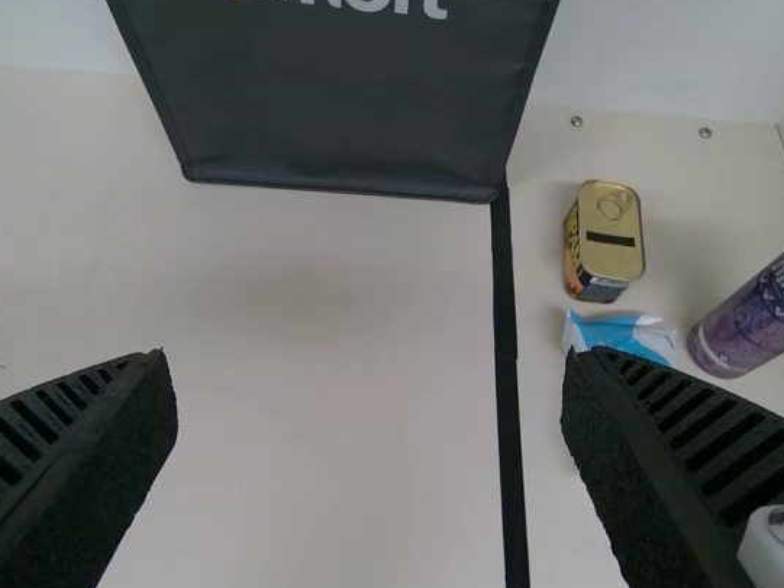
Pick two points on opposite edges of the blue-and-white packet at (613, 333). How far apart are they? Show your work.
True size ≈ 8.7 cm
Edge pixels: (564, 327), (679, 343)
Size in pixels = sqrt((679 - 564)^2 + (343 - 327)^2) = 116 px
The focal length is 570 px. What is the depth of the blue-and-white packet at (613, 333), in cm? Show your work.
Distance = focal length * true size / size in pixels = 570 * 8.7 / 116 = 42.8 cm
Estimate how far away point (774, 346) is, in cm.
41.5
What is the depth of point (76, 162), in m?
0.525
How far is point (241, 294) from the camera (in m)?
0.480
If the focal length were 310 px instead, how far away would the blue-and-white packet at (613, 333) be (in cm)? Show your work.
Distance = focal length * true size / size in pixels = 310 * 8.7 / 116 = 23.2 cm
